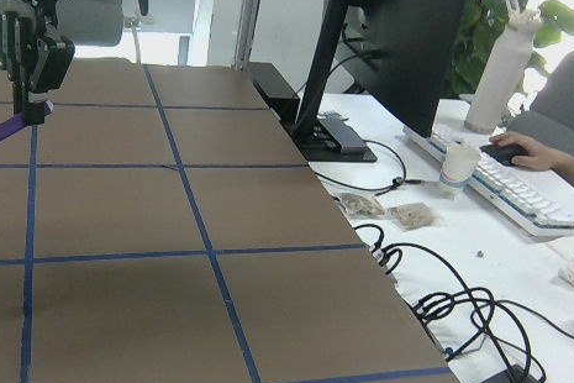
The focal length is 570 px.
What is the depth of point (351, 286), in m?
0.78
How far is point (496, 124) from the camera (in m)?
1.50
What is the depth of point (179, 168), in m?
0.97
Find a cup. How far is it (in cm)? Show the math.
Position in the image: (462, 157)
Endpoints: (450, 193), (466, 144)
Span in pixels = √((466 - 450)² + (193 - 144)²) = 52 px
True span ≈ 10.2 cm
Distance from the camera = focal length · true span / span in pixels = 570 · 10.2 / 52 = 111.8 cm
